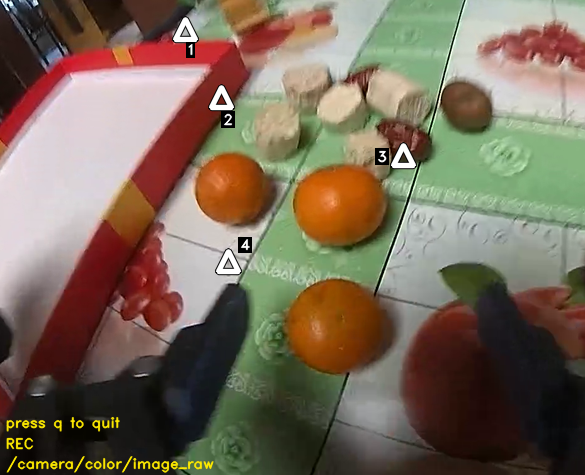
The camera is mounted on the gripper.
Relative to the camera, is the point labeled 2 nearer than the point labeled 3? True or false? False
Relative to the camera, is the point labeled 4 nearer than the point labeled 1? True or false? True
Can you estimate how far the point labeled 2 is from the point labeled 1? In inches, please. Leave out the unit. 7.5
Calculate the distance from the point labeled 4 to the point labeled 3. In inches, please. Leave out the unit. 3.6
